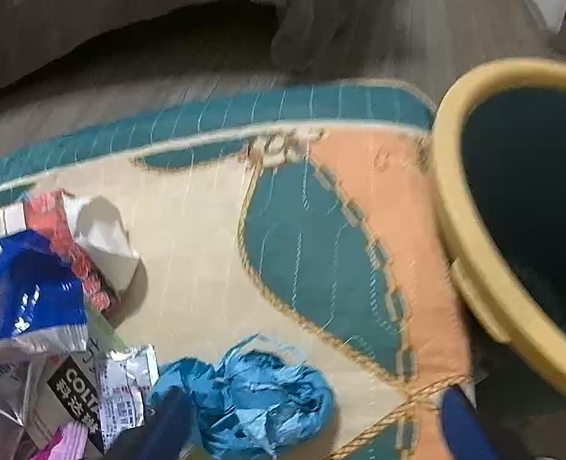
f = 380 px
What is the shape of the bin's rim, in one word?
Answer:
Round
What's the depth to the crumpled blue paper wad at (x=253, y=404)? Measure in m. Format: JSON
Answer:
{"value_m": 0.129}
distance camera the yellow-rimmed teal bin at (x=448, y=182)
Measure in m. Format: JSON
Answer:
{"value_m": 0.171}
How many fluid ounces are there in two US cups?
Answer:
16 fluid ounces
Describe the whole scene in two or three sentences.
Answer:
A quilted mat with teal, cream and orange patches and a printed chain design lies on a grey floor. Crumpled wrappers and a light blue wad are gathered on its left and lower part, while a dark bin with a yellow rim stands at the right. Blurry dark shapes, probably the gripper's fingertips, show at the bottom edge.
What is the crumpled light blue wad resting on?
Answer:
The crumpled light blue wad is resting on a patterned quilted mat.
